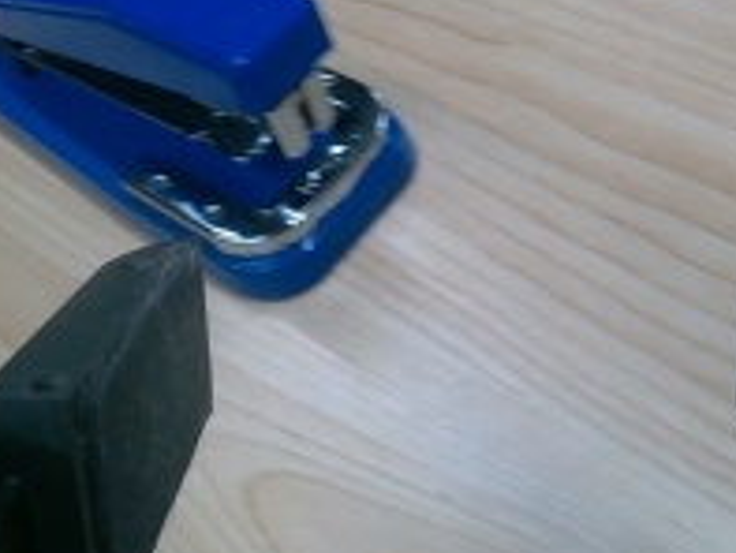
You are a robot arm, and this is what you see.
lens-to-surface at (722, 20) distance - 20.8 centimeters
camera range to the surface at (521, 151) - 19.6 centimeters
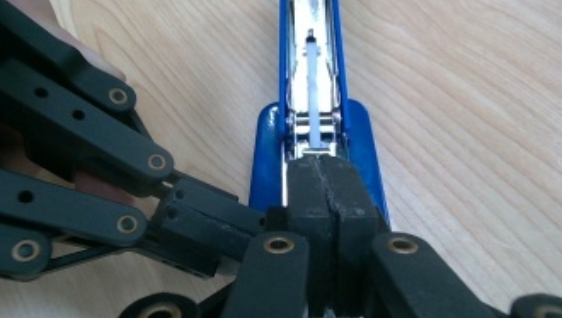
lens-to-surface at (237, 90) distance - 18.3 centimeters
camera range to the surface at (145, 84) - 19.0 centimeters
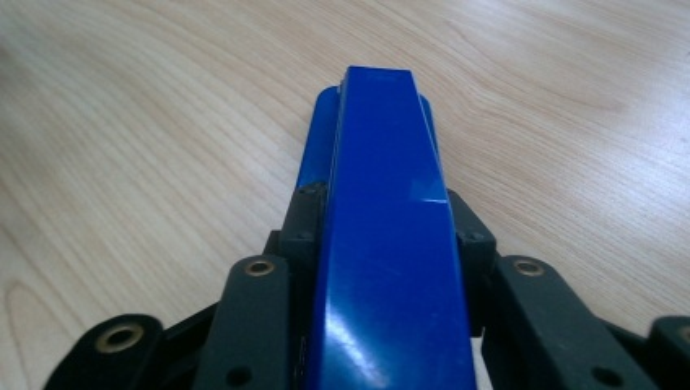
lens-to-surface at (140, 17) distance - 20.1 centimeters
camera range to the surface at (430, 212) - 7.6 centimeters
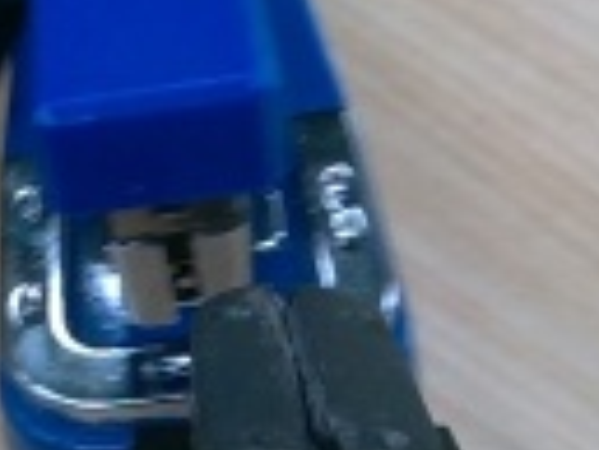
lens-to-surface at (517, 16) distance - 19.2 centimeters
camera range to the surface at (243, 276) - 10.2 centimeters
